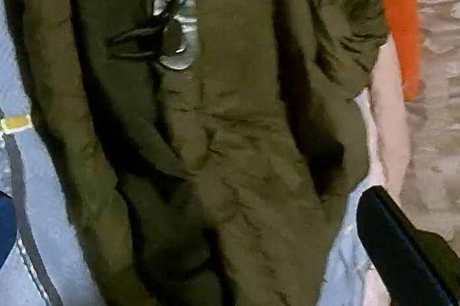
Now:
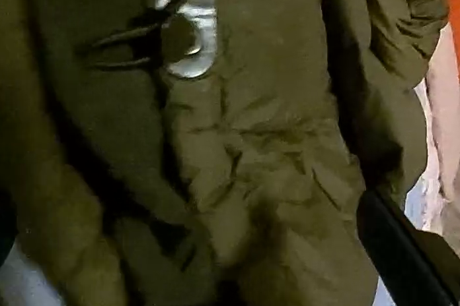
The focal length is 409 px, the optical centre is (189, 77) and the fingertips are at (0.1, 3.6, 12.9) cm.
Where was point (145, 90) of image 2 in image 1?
[145, 76]
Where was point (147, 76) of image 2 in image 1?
[146, 65]
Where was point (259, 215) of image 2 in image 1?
[229, 181]
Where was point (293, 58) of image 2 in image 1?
[252, 61]
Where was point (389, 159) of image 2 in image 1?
[333, 158]
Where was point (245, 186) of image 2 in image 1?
[218, 157]
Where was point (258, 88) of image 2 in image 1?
[226, 82]
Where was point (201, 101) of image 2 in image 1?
[185, 88]
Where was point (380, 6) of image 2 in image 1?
[323, 24]
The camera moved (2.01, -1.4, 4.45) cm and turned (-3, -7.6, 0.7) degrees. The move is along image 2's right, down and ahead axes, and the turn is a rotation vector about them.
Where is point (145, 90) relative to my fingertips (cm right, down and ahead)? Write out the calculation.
Same point in image 1: (145, 76)
Lens distortion: small
Corrected for the turn = (145, 76) rotated by (3, 7.6, -0.7) degrees = (199, 55)
Disparity in x = 199 - 145 = 54 px
Pixels from centre = 199 - 189 = 10 px
Depth = (focal length * move right - pixels from centre * move ahead) / disparity = (409 * 2.01 - 10 * 4.45) / 54 = (822.09 - 44.5) / 54 = 777.59 / 54 = 14.4 cm
Right of the camera = (x - centre x) * depth / focal length = (145 - 189) * 14.4 / 409 = -1.5 cm
Down from the camera = (y - centre y) * depth / focal length = (90 - 77) * 14.4 / 409 = 0.5 cm
Offset = (right, down, depth) - fingertips = (-1.5, 0.5, 14.4) - (0.1, 3.6, 12.9) = (-1.6, -3.1, 1.5) cm
Between the fingers? no
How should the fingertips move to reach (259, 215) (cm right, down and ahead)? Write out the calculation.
Same point in image 1: (229, 181)
Lens distortion: too large to triangulate
Depth: about 15.5 cm
Right of the camera: about 2.8 cm
Down from the camera: about 5.6 cm
Offset = (right, down, depth) - fingertips = (2.8, 5.6, 15.5) - (0.1, 3.6, 12.9) = (2.7, 2.0, 2.6) cm
Between the fingers? no
